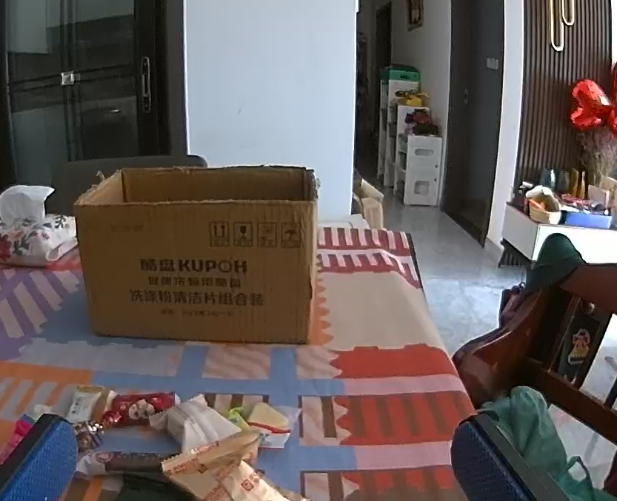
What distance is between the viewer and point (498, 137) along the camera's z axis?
2751mm

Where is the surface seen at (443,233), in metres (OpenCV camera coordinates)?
(0.969, -0.129, 3.187)

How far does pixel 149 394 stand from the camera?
369mm

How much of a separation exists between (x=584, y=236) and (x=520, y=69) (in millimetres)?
1000

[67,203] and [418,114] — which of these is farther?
[418,114]

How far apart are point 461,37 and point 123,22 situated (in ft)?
8.894

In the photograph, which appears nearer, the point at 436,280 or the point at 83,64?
the point at 83,64

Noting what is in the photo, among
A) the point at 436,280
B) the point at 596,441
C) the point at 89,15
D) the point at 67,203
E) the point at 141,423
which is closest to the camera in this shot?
the point at 141,423

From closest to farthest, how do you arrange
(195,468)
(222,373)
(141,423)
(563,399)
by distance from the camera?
(195,468) < (141,423) < (222,373) < (563,399)

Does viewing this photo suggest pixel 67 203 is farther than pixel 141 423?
Yes

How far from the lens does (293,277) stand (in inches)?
16.70

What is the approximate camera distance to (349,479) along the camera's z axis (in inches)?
11.51

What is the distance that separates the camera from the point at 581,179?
7.753 feet

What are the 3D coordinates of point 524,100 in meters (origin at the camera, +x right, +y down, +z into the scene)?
(1.252, -0.870, 2.321)

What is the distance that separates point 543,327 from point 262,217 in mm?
446

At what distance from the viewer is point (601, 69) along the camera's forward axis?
2.213 m

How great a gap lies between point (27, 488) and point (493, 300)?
2.375m

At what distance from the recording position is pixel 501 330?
1.871 ft

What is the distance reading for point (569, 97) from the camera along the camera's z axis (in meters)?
2.287

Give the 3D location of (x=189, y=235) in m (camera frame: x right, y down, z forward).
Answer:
(-0.107, -0.014, 0.405)

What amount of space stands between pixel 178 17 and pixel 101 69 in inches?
15.40

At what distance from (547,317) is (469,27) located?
3.312m

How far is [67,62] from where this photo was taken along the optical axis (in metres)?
1.520
